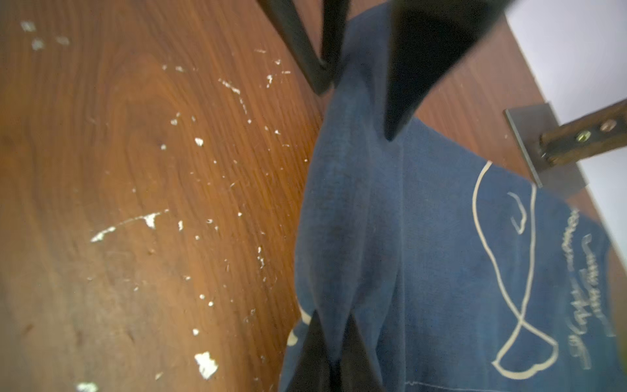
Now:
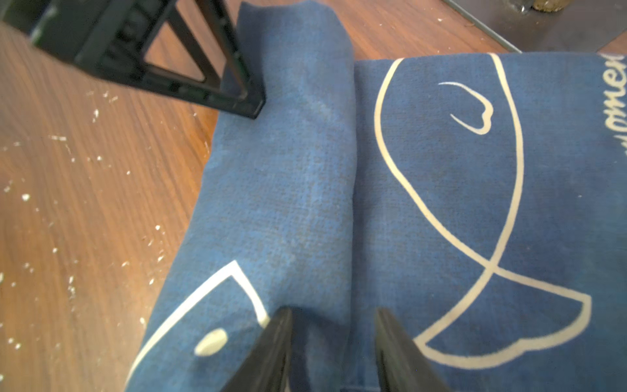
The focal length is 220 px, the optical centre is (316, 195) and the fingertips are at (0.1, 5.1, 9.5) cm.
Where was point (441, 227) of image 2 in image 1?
[504, 291]
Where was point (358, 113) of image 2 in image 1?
[457, 189]
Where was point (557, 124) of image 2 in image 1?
[547, 237]
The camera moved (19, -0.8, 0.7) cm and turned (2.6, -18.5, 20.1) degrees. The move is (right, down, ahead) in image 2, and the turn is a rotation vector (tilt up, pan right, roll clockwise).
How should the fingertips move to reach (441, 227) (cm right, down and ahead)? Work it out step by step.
Same point in image 1: (504, 291)
Lens distortion: small
With the camera's turn undone = (504, 291) rotated by (-2.6, 18.5, -20.1) degrees = (732, 230)
Parallax in x = 732 - 441 = 291 px
Pixels from centre = 732 - 316 = 416 px
Depth = (focal length · move right - pixels from centre · move ahead) / parallax = (220 · 19 - 416 · 0.7) / 291 = (4180 - 291.2) / 291 = 3888.8 / 291 = 13.4 cm
Right of the camera = (x - centre x) · depth / focal length = (441 - 316) · 13.4 / 220 = 7.6 cm
Down from the camera = (y - centre y) · depth / focal length = (227 - 195) · 13.4 / 220 = 1.9 cm
Offset = (right, down, depth) - fingertips = (7.6, 1.9, 13.4) - (0.1, 5.1, 9.5) = (7.5, -3.2, 3.9) cm
Between the fingers? no
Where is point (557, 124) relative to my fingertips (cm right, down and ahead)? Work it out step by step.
Same point in image 1: (547, 237)
Lens distortion: small
With the camera's turn undone = (547, 237) rotated by (-2.6, 18.5, -20.1) degrees = (789, 125)
Parallax in x = 789 - 557 = 232 px
Pixels from centre = 789 - 316 = 473 px
Depth = (focal length · move right - pixels from centre · move ahead) / parallax = (220 · 19 - 473 · 0.7) / 232 = (4180 - 331.1) / 232 = 3848.9 / 232 = 16.6 cm
Right of the camera ≈ 18.3 cm
Down from the camera ≈ -5.0 cm
Offset = (right, down, depth) - fingertips = (18.3, -5.0, 16.6) - (0.1, 5.1, 9.5) = (18.2, -10.1, 7.1) cm
Between the fingers? no
